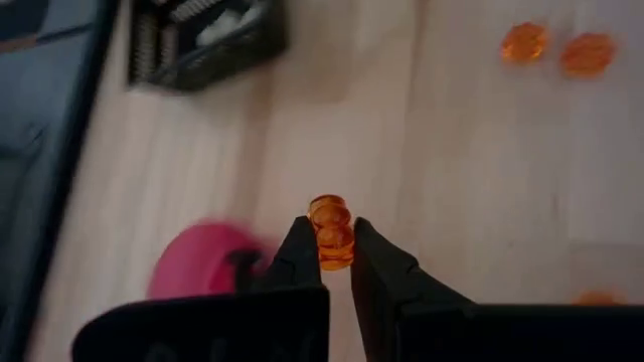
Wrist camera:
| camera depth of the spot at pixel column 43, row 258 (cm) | 36.7 |
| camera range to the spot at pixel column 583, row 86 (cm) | 18.3 |
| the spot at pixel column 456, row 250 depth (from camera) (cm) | 19.4 |
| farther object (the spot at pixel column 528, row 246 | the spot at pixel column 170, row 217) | spot at pixel column 170, row 217 |
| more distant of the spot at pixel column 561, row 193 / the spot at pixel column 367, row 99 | spot at pixel column 367, row 99 |
